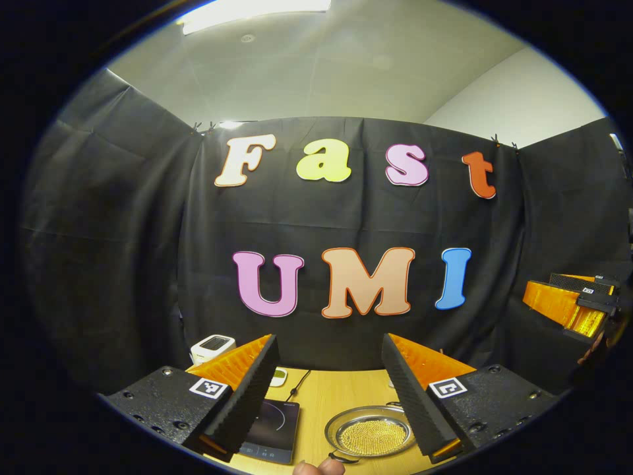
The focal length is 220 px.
Question: Report the depth value at the surface at 179,256.
(a) 0.829 m
(b) 3.707 m
(c) 1.753 m
Answer: a

Question: Not the pixel distance, the real one: how far is the surface at 179,256 from the surface at 257,289?
(a) 0.768 m
(b) 0.431 m
Answer: b

Question: distance from camera to the surface at 203,111?
(a) 6.221 m
(b) 0.706 m
(c) 3.012 m
(d) 1.459 m
Answer: d

Question: For the log: distance between the surface at 195,205 and the surface at 249,148?
(a) 0.079 m
(b) 0.380 m
(c) 0.173 m
Answer: b

Question: Give the 3D distance separating the surface at 202,258 and the surface at 203,111.
(a) 0.783 m
(b) 1.729 m
(c) 1.164 m
(d) 2.570 m
Answer: b

Question: The surface at 195,205 is how far from the camera?
(a) 2.575 m
(b) 1.221 m
(c) 1.773 m
(d) 0.841 m
Answer: d

